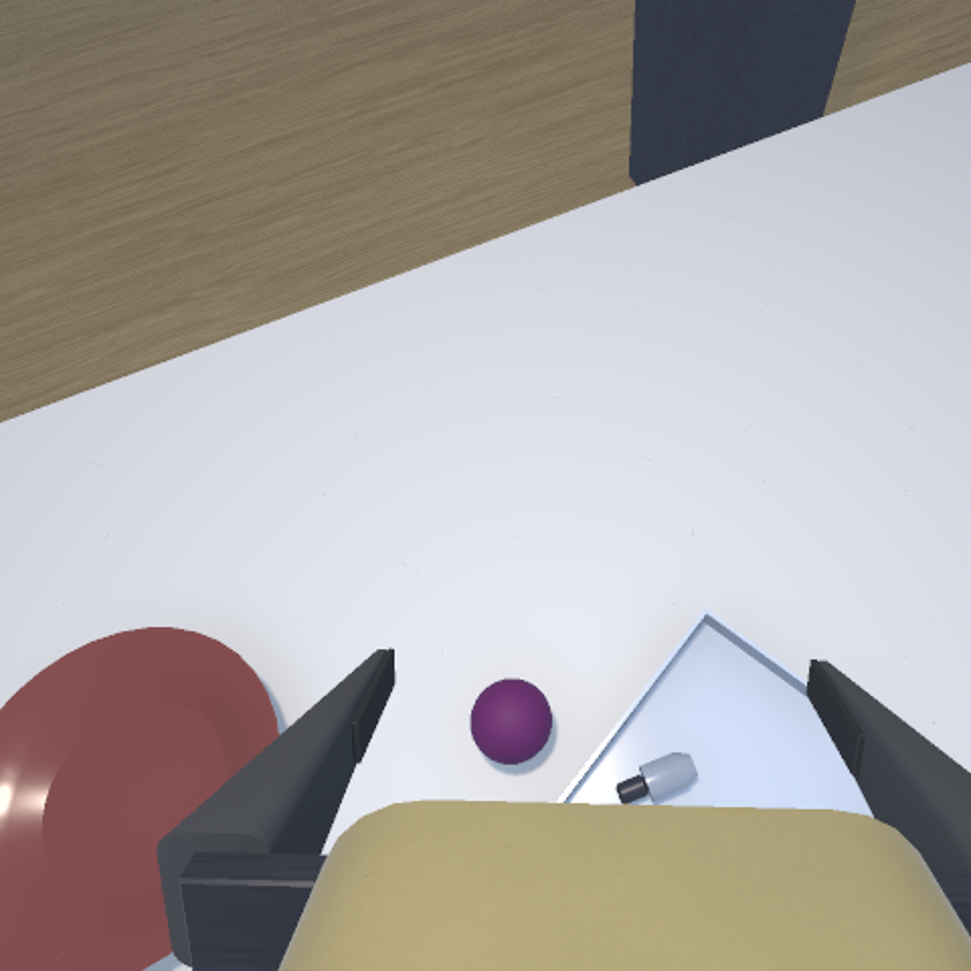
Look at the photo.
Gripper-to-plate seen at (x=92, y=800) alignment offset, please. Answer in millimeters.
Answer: Left 244 mm; down 152 mm.
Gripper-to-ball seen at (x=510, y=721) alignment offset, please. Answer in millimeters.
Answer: Left 36 mm; down 100 mm.
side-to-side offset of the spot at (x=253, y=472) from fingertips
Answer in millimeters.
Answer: Left 204 mm.
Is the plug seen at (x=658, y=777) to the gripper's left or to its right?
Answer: Right.
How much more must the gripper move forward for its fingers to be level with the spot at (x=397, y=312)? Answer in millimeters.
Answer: 355 mm.
